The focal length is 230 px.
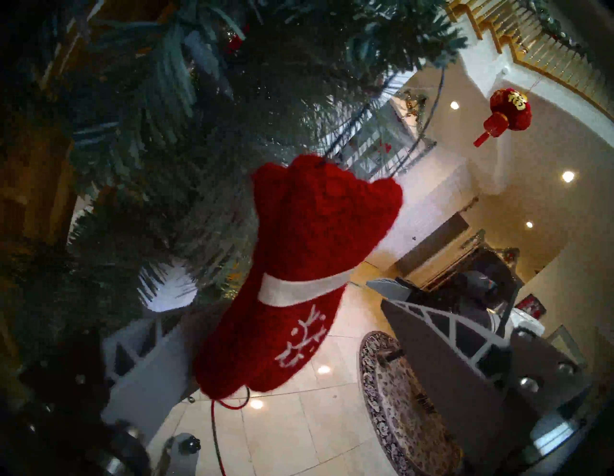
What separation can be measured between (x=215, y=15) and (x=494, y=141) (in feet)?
11.004

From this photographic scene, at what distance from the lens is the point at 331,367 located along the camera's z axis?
1662 mm

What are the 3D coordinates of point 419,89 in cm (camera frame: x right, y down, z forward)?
(153.8, -203.0, 287.1)

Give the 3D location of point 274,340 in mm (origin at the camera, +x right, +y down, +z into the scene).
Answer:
(-11, 37, 84)

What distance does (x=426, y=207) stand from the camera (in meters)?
3.800

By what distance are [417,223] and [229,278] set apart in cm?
436.7

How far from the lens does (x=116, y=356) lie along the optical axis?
0.185ft

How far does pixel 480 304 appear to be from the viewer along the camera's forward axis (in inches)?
11.71

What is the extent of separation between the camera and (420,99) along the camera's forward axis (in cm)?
302.0

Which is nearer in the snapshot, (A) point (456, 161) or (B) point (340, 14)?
(B) point (340, 14)

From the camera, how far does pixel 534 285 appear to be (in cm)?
267.3

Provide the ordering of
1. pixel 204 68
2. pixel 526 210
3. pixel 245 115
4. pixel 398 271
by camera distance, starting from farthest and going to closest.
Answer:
pixel 398 271 > pixel 526 210 > pixel 245 115 > pixel 204 68

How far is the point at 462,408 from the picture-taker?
0.058 metres

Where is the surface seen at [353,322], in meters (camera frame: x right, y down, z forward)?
(0.500, 0.873, 2.396)

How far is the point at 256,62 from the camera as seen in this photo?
0.105 m

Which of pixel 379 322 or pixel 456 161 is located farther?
pixel 456 161

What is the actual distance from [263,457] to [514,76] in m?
3.402

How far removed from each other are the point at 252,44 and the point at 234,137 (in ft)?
0.158

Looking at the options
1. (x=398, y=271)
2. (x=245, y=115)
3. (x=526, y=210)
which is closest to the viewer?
(x=245, y=115)

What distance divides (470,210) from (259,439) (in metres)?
5.213

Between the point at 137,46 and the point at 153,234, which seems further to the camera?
the point at 153,234

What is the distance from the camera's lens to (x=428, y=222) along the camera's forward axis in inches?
162.78

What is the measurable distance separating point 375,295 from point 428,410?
64.35 inches
